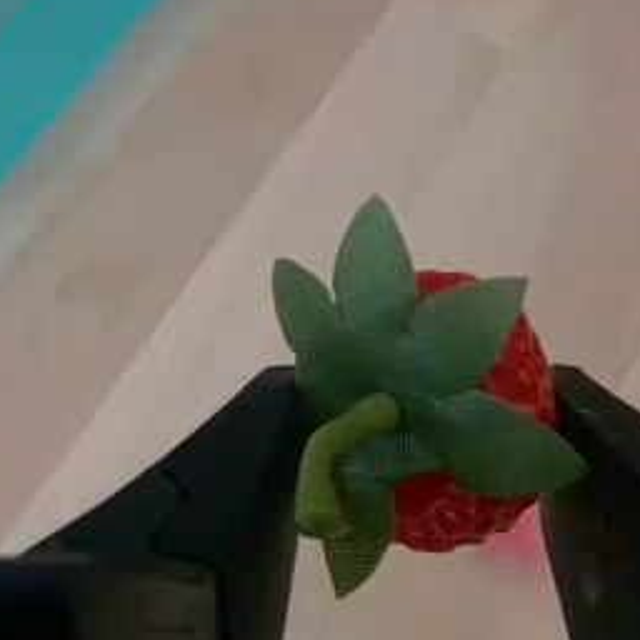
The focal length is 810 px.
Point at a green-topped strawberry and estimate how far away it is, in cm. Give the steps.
Pixel: (438, 451)
Edge pixels: (311, 413), (537, 338)
Size in pixels = sqrt((537 - 311)^2 + (413 - 338)^2) = 238 px
Actual size: about 2.8 cm
Distance from the camera = focal length * actual size / size in pixels = 810 * 2.8 / 238 = 9.5 cm
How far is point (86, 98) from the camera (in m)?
0.272
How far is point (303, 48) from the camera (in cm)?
29.1
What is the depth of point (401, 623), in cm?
24.1
